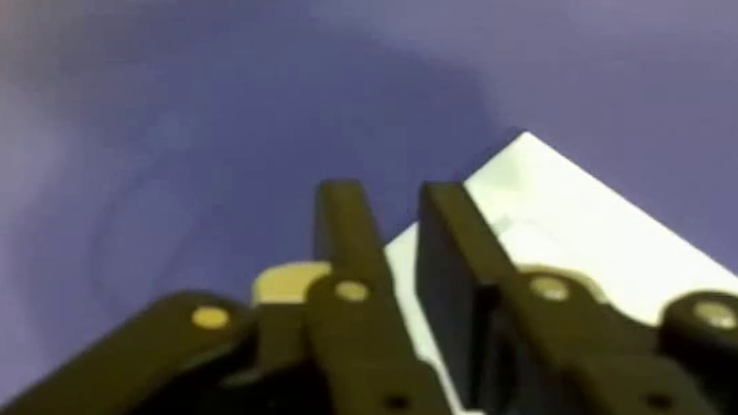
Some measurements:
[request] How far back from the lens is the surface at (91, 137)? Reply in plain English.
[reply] The surface at (91, 137) lies at roughly 45.0cm from the camera.
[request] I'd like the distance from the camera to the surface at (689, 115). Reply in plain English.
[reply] The depth of the surface at (689, 115) is 32.1cm.
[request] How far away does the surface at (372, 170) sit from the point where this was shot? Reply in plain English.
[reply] Seen from the camera, the surface at (372, 170) lies at a depth of 36.2cm.
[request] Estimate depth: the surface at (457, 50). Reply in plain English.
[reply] From where the picture was taken, the surface at (457, 50) is about 38.3cm away.
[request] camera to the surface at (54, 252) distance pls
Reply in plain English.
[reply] The distance from the camera to the surface at (54, 252) comes out to 40.7cm.
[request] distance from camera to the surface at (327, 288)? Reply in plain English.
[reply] The depth of the surface at (327, 288) is 13.1cm.
